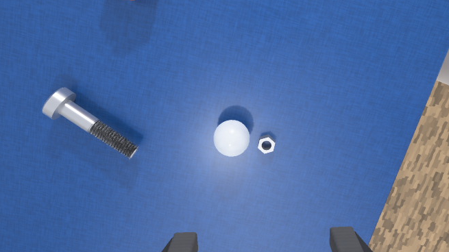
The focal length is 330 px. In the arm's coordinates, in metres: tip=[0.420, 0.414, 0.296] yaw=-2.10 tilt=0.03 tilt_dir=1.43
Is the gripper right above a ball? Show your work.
Ball: pixel (231, 137)
Where the gripper would land: (264, 75)
Error right in the picture ≈ -0.039 m
Error up in the picture ≈ -0.062 m
Picture right, in the arm's axes = (cos(yaw), sin(yaw)) = (cos(-2.10), sin(-2.10)) = (-0.505, -0.863)
Picture up, in the arm's axes = (-sin(yaw), cos(yaw)) = (0.863, -0.505)
Move = error right × picture right + error up × picture up = -0.039 × (-0.505, -0.863) + (-0.062) × (0.863, -0.505) = (-0.034, 0.065) m
New position = tip + move = (0.420, 0.414) + (-0.034, 0.065) = (0.386, 0.479) m
Length of the move = √((-0.034)² + 0.065²) = 0.073 m
Lined up (within 0.02 m)? 0.073 ≥ 0.02, so no
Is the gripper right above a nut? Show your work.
Nut: pixel (265, 148)
Where the gripper would land: (264, 75)
Error right in the picture ≈ -0.001 m
Error up in the picture ≈ -0.091 m
Picture right, in the arm's axes = (cos(yaw), sin(yaw)) = (cos(-2.10), sin(-2.10)) = (-0.505, -0.863)
Picture up, in the arm's axes = (-sin(yaw), cos(yaw)) = (0.863, -0.505)
Move = error right × picture right + error up × picture up = -0.001 × (-0.505, -0.863) + (-0.091) × (0.863, -0.505) = (-0.078, 0.047) m
New position = tip + move = (0.420, 0.414) + (-0.078, 0.047) = (0.342, 0.461) m
Length of the move = √((-0.078)² + 0.047²) = 0.091 m
Lined up (within 0.02 m)? 0.091 ≥ 0.02, so no
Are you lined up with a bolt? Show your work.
Bolt: pixel (86, 121)
Where the gripper would land: (264, 75)
Error right in the picture ≈ -0.208 m
Error up in the picture ≈ -0.042 m
Picture right, in the arm's axes = (cos(yaw), sin(yaw)) = (cos(-2.10), sin(-2.10)) = (-0.505, -0.863)
Picture up, in the arm's axes = (-sin(yaw), cos(yaw)) = (0.863, -0.505)
Move = error right × picture right + error up × picture up = -0.208 × (-0.505, -0.863) + (-0.042) × (0.863, -0.505) = (0.069, 0.201) m
New position = tip + move = (0.420, 0.414) + (0.069, 0.201) = (0.489, 0.615) m
Length of the move = √(0.069² + 0.201²) = 0.213 m
Lined up (within 0.02 m)? 0.213 ≥ 0.02, so no
